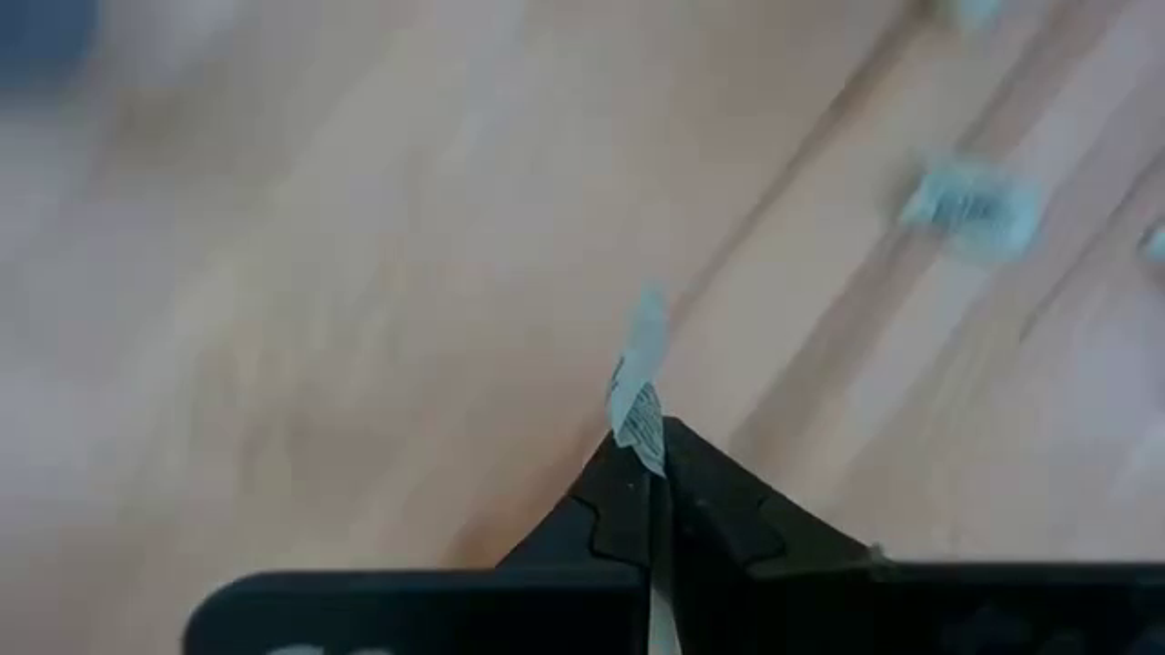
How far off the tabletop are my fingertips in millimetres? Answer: 105 mm
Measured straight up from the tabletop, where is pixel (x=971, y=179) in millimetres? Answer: 0 mm
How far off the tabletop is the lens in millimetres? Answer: 213 mm
